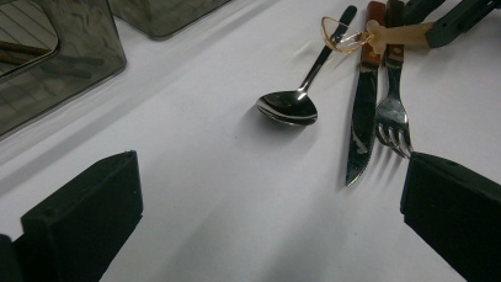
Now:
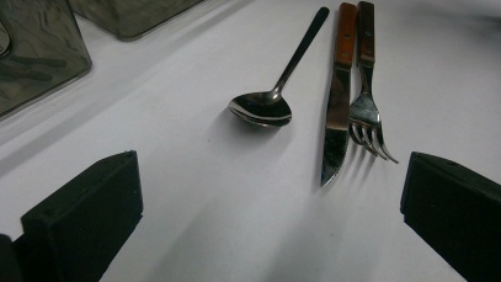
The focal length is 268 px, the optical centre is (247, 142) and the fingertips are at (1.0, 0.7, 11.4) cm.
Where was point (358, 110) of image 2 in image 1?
[385, 110]
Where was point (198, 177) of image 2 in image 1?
[225, 173]
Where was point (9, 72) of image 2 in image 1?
[55, 69]
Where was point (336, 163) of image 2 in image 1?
[361, 163]
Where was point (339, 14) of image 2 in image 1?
[366, 12]
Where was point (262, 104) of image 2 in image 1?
[289, 103]
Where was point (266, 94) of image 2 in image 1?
[292, 93]
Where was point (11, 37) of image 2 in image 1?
[60, 38]
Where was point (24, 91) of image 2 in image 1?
[67, 88]
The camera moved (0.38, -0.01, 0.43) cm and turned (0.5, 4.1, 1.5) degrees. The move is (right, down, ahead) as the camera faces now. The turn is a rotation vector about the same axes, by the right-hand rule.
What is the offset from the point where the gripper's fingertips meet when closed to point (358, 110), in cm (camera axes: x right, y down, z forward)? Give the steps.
Match in image 1: (385, 110)
Lens distortion: small
Without the rotation = (385, 110) rotated by (-0.5, -4.1, -1.5) degrees = (361, 110)
Disparity in x = 361 - 358 = 3 px, too small to triangulate
Estimated depth ≈ 17.6 cm
Right of the camera = (x - centre x) * depth / focal length = (358 - 247) * 17.6 / 268 = 7.3 cm
Down from the camera = (y - centre y) * depth / focal length = (110 - 142) * 17.6 / 268 = -2.1 cm
From the fingertips = (right, down, depth) - fingertips = (7.3, -2.1, 17.6) - (1.0, 0.7, 11.4) = (6.3, -2.8, 6.2) cm
Would closing now pinch that exact spot? no
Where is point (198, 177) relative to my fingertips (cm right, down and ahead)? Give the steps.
Match in image 1: (225, 173)
Lens distortion: small
Without the rotation = (225, 173) rotated by (-0.5, -4.1, -1.5) degrees = (206, 176)
Disparity in x = 206 - 198 = 8 px, too small to triangulate
Estimated depth ≈ 13.9 cm
Right of the camera = (x - centre x) * depth / focal length = (198 - 247) * 13.9 / 268 = -2.5 cm
Down from the camera = (y - centre y) * depth / focal length = (177 - 142) * 13.9 / 268 = 1.8 cm
From the fingertips = (right, down, depth) - fingertips = (-2.5, 1.8, 13.9) - (1.0, 0.7, 11.4) = (-3.5, 1.1, 2.5) cm
Would closing now pinch that exact spot? no
